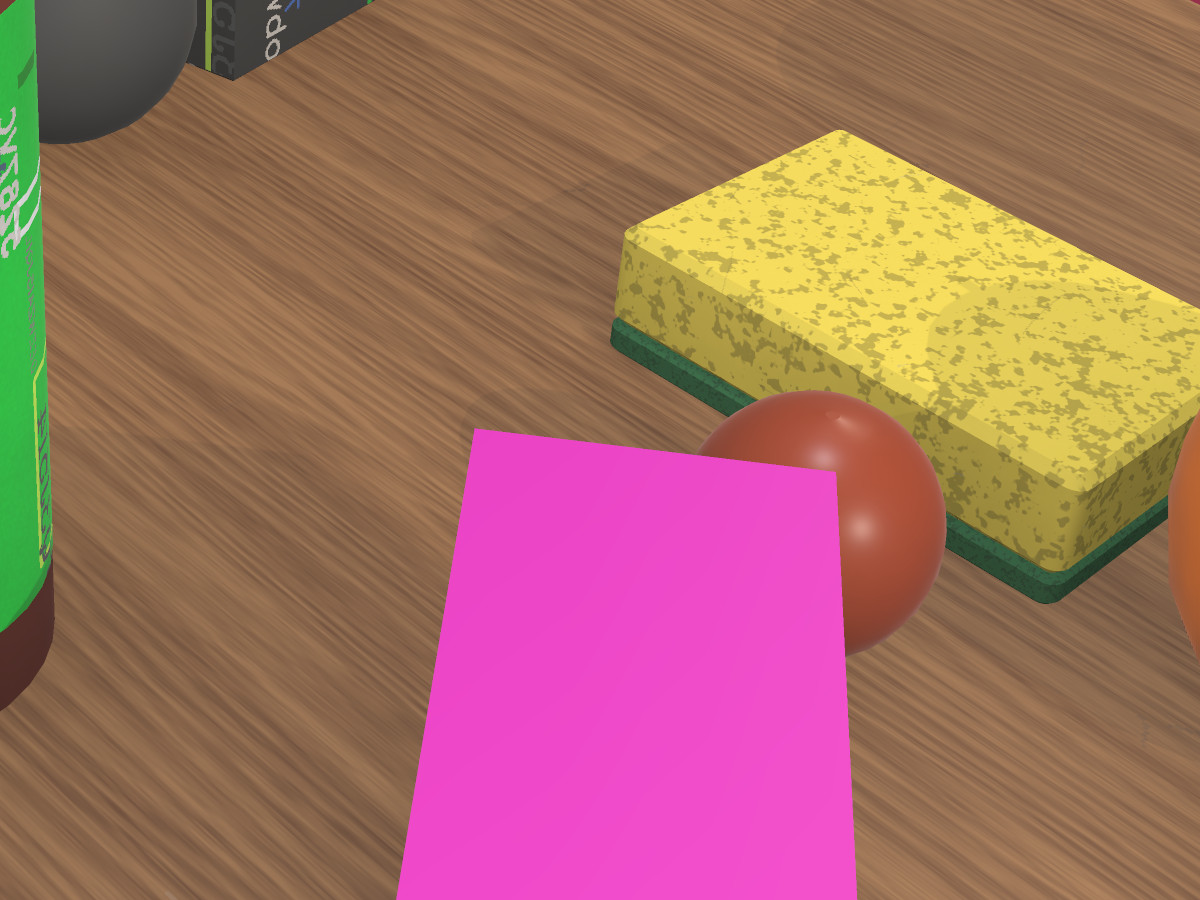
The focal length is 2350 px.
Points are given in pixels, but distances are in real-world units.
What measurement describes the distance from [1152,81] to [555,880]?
0.374 metres

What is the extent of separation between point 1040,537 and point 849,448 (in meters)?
0.052

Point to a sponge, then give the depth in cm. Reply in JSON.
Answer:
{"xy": [933, 341], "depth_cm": 40.9}

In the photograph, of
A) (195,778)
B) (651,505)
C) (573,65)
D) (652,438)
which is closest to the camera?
(651,505)

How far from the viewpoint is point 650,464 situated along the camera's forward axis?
0.998ft

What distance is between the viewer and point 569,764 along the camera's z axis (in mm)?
257

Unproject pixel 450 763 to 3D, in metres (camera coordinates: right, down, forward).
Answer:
(-0.016, 0.034, 0.255)

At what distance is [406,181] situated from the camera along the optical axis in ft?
1.597

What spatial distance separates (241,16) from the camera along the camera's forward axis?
0.506m

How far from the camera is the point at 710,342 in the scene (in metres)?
0.425

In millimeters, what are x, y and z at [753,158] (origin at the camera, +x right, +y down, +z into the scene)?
(33, -64, 511)

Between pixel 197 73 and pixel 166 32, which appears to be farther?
pixel 197 73

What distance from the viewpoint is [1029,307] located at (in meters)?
0.422

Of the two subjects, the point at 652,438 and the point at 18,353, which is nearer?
the point at 18,353

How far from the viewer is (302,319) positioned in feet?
1.447

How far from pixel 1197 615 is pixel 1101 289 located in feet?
0.311

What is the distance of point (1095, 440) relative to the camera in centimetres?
39.0

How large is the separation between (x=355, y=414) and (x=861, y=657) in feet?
0.336
